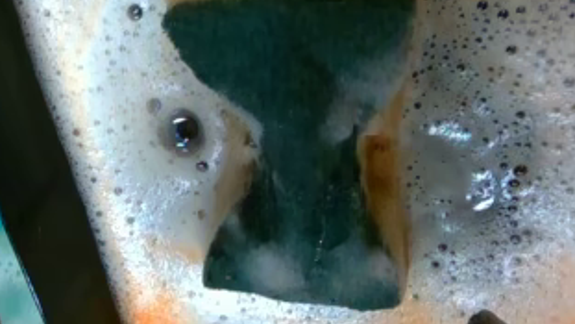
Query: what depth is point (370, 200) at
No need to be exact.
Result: 15 centimeters
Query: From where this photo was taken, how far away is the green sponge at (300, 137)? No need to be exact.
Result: 14 centimeters
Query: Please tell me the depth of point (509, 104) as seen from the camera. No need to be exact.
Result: 15 centimeters
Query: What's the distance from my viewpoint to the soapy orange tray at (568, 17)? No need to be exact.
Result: 14 centimeters
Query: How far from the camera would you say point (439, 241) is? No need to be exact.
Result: 17 centimeters
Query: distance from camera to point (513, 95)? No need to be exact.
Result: 15 centimeters
